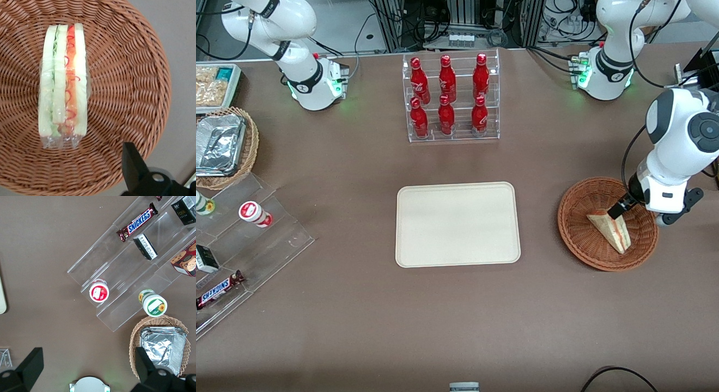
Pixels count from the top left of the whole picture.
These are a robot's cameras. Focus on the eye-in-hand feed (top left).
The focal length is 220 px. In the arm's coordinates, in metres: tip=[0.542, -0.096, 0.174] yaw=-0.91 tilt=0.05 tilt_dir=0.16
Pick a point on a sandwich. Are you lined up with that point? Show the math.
Sandwich: at (63, 85)
Going straight down, the gripper lands at: (61, 125)
Offset right in the image ≈ 0.001 m
Offset up in the image ≈ 0.034 m
Image right, in the arm's axes = (cos(yaw), sin(yaw)) = (cos(-0.91), sin(-0.91)) = (0.614, -0.790)
Image up, in the arm's axes = (-sin(yaw), cos(yaw)) = (0.790, 0.614)
Move = offset right × image right + offset up × image up = 0.001 × (0.614, -0.790) + 0.034 × (0.790, 0.614) = (0.027, 0.020) m
New position = tip + move = (0.542, -0.096) + (0.027, 0.020) = (0.569, -0.076) m
Distance to move = √(0.027² + 0.020²) = 0.034 m
Lined up (within 0.02 m)? 0.034 ≥ 0.02, so no
